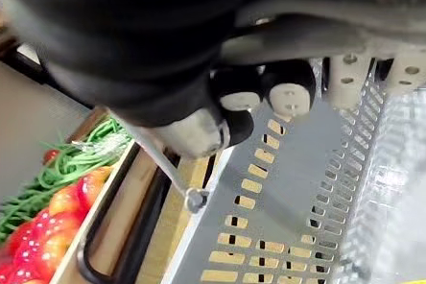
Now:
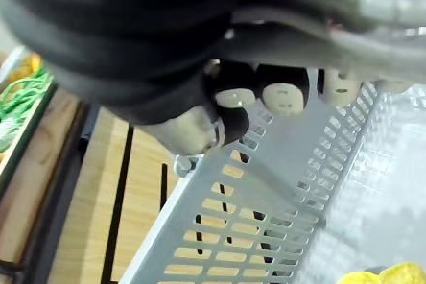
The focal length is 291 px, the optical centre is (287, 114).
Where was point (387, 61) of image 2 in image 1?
moved
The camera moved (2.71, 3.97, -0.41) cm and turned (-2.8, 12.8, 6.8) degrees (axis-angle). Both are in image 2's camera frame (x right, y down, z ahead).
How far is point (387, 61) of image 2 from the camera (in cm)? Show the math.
Same point in image 1: it moved, so can't triangulate
Estimated depth ≈ 6.9 cm
